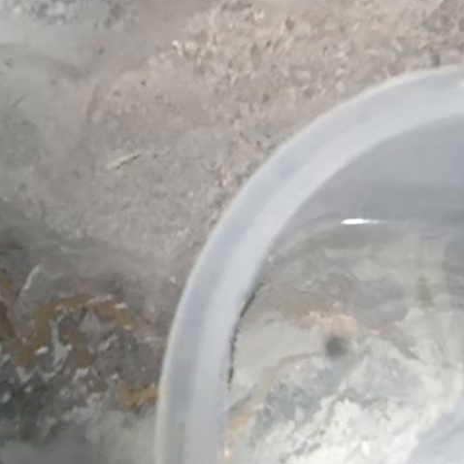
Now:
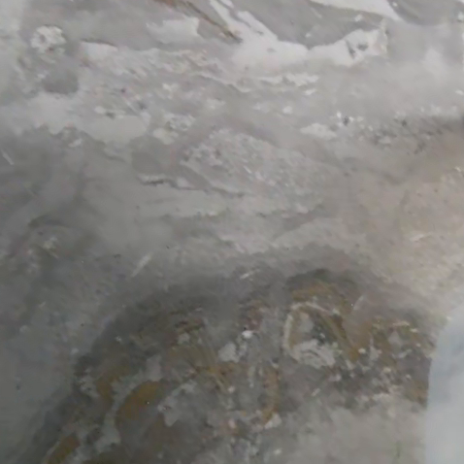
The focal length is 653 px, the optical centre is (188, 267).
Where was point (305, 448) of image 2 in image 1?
out of view
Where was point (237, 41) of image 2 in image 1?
out of view
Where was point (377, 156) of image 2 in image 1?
[43, 38]
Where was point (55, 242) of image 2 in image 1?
out of view
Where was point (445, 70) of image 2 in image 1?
out of view
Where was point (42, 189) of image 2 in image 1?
out of view
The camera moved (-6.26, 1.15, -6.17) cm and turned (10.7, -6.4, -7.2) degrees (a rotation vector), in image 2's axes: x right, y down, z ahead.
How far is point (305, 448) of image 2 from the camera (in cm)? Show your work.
In image 1: out of view, so can't triangulate
Depth ≈ 16.9 cm
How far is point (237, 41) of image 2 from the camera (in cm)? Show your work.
In image 1: out of view, so can't triangulate
Depth ≈ 19.0 cm
